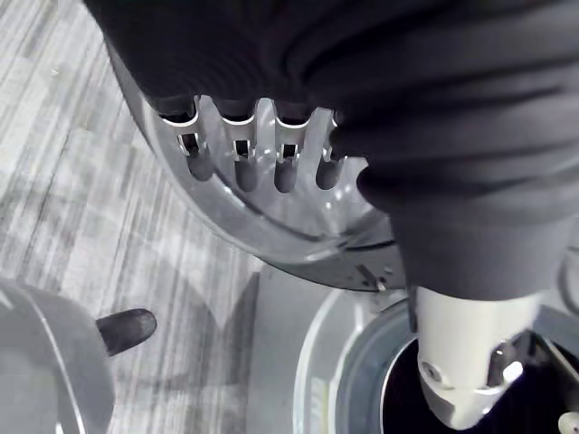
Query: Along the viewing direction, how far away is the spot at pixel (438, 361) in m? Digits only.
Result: 0.090
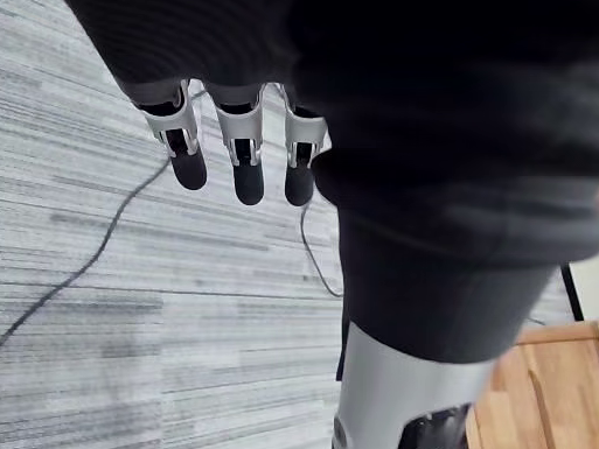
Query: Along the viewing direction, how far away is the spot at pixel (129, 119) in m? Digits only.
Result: 0.804
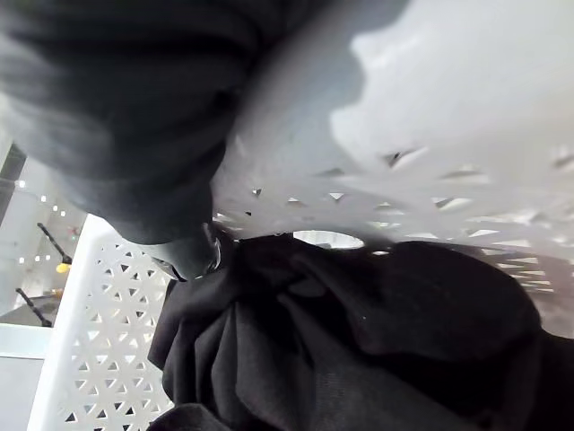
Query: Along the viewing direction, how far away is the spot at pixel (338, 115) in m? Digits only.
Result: 0.048
